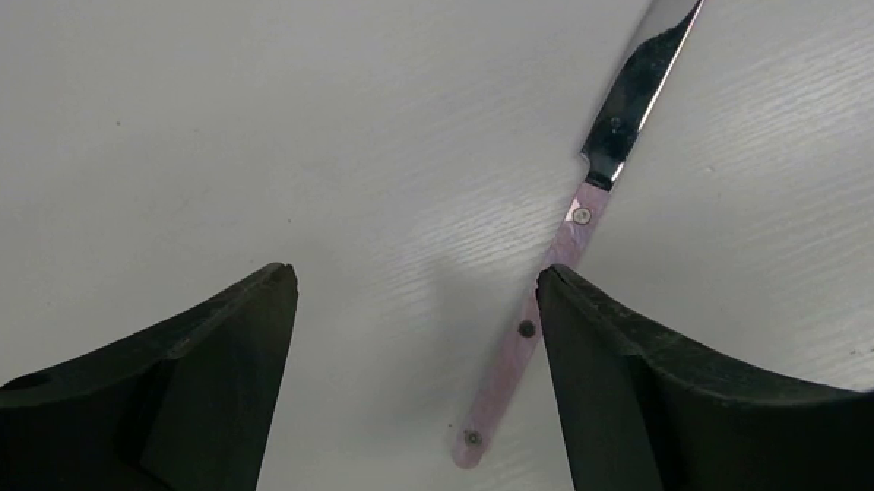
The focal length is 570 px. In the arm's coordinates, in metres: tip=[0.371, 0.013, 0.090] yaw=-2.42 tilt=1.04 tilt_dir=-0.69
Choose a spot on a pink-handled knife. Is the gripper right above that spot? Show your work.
Pink-handled knife: pixel (656, 43)
Going straight down, the gripper lands at: (472, 276)
Error right in the picture ≈ 0.072 m
Error up in the picture ≈ 0.085 m
Picture right, in the arm's axes = (cos(yaw), sin(yaw)) = (cos(-2.42), sin(-2.42)) = (-0.751, -0.661)
Picture up, in the arm's axes = (-sin(yaw), cos(yaw)) = (0.661, -0.751)
Move = error right × picture right + error up × picture up = 0.072 × (-0.751, -0.661) + 0.085 × (0.661, -0.751) = (0.002, -0.111) m
Target = tip + move = (0.371, 0.013) + (0.002, -0.111) = (0.373, -0.098) m
Length of the move = √(0.002² + (-0.111)²) = 0.111 m
Lined up (within 0.02 m)? 0.111 ≥ 0.02, so no
